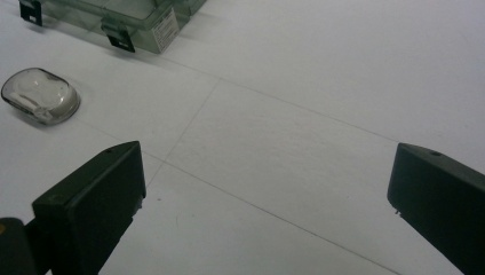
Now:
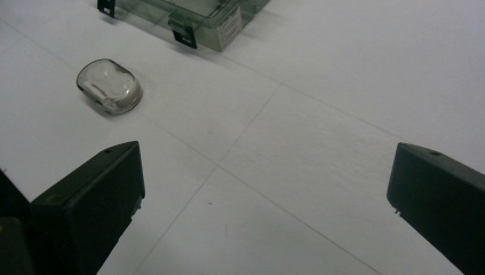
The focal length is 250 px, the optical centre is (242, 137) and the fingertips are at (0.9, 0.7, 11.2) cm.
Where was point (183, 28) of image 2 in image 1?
[117, 32]
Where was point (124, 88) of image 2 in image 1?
[58, 96]
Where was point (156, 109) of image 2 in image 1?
[96, 114]
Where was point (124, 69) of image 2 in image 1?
[56, 77]
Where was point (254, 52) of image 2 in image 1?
[193, 52]
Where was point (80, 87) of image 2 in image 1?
[6, 99]
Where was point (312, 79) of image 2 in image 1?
[251, 73]
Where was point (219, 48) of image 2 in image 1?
[157, 50]
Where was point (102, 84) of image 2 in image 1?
[32, 94]
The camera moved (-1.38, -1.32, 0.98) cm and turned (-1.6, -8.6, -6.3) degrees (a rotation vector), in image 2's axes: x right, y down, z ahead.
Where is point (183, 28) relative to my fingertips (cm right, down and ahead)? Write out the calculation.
In image 1: (117, 32)
Lens distortion: small, but the point shifts too little to triangulate reliably
Estimated depth ≈ 23.0 cm
Right of the camera = (x - centre x) * depth / focal length = (183 - 242) * 23.0 / 250 = -5.4 cm
Down from the camera = (y - centre y) * depth / focal length = (28 - 137) * 23.0 / 250 = -10.0 cm
Offset = (right, down, depth) - fingertips = (-5.4, -10.0, 23.0) - (0.9, 0.7, 11.2) = (-6.3, -10.7, 11.8) cm
If I closed now, would that point be between the fingertips? no
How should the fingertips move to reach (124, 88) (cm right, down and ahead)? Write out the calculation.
In image 1: (58, 96)
Lens distortion: small
With the camera's turn undone = (58, 96) rotated by (1.6, 8.6, 6.3) degrees = (115, 76)
Disparity in y = 76 - 88 = -12 px
Pixels from centre = 76 - 137 = -61 px
Depth = (focal length * move down - pixels from centre * move ahead) / disparity = (250 * (-1.32) - (-61) * 0.98) / (-12) = (-330 - (-59.78)) / (-12) = -270.22 / (-12) = 22.5 cm
Right of the camera = (x - centre x) * depth / focal length = (124 - 242) * 22.5 / 250 = -10.6 cm
Down from the camera = (y - centre y) * depth / focal length = (88 - 137) * 22.5 / 250 = -4.4 cm
Offset = (right, down, depth) - fingertips = (-10.6, -4.4, 22.5) - (0.9, 0.7, 11.2) = (-11.5, -5.1, 11.3) cm
If I closed now, would that point be between the fingertips? no
